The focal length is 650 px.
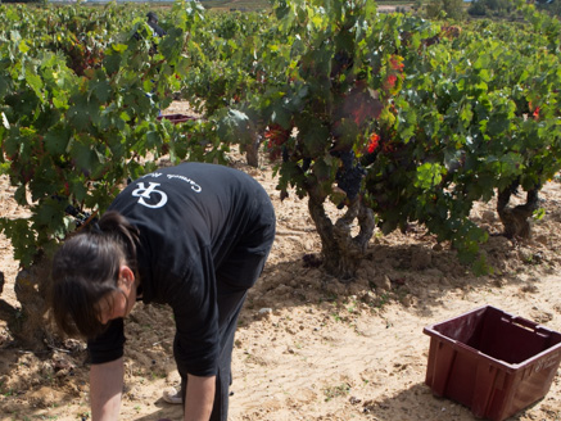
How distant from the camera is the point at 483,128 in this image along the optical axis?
5689 millimetres

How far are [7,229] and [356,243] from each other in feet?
9.23

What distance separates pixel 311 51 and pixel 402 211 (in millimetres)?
1698

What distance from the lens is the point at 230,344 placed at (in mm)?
2677

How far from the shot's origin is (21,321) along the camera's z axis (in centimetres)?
377

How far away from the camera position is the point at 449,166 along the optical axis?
548cm

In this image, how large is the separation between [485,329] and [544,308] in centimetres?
128

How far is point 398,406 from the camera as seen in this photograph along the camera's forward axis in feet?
12.4

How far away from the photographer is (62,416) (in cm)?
340

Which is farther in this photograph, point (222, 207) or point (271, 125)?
point (271, 125)

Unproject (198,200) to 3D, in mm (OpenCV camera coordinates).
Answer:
(-280, -32, 2194)

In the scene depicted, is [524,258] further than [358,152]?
Yes

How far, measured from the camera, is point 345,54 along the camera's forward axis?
193 inches

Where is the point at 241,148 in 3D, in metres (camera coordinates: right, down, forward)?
(-0.39, -0.61, 6.46)

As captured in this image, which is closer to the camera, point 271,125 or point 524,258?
point 271,125

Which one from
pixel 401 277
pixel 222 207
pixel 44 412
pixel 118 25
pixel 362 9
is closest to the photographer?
pixel 222 207

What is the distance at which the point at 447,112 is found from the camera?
5.75 metres

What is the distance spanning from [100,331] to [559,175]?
322 inches

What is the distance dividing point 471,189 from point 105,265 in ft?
15.0

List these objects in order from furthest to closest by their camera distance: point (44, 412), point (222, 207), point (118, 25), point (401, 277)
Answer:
point (118, 25)
point (401, 277)
point (44, 412)
point (222, 207)

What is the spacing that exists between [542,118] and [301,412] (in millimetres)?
3978

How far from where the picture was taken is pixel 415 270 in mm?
5837

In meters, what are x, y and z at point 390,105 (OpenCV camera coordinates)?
(0.83, -0.79, 5.20)
